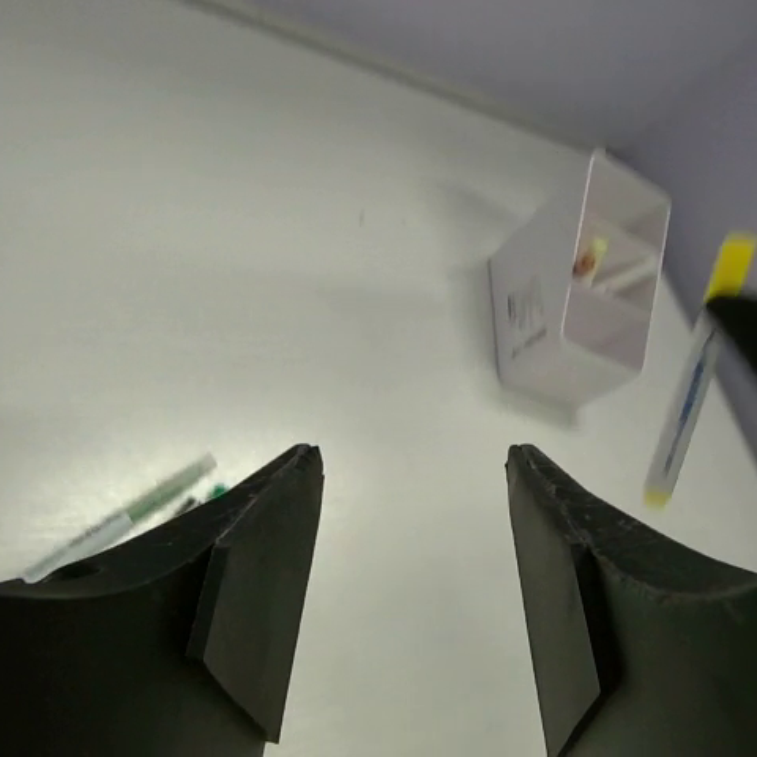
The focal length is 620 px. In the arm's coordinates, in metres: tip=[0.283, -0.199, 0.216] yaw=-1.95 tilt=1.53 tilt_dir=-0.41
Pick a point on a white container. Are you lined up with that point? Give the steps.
White container: at (566, 369)
Going straight down, the gripper lands at: (173, 637)
Error right in the image ≈ 0.231 m
Error up in the image ≈ 0.220 m
Image right, in the arm's axes = (cos(yaw), sin(yaw)) = (cos(-1.95), sin(-1.95)) = (-0.370, -0.929)
Image up, in the arm's axes = (-sin(yaw), cos(yaw)) = (0.929, -0.370)
Move = error right × image right + error up × image up = 0.231 × (-0.370, -0.929) + 0.220 × (0.929, -0.370) = (0.119, -0.296) m
New position = tip + move = (0.283, -0.199) + (0.119, -0.296) = (0.402, -0.495) m
Distance to move = √(0.119² + (-0.296)²) = 0.319 m
Lined up (within 0.02 m)? 0.319 ≥ 0.02, so no
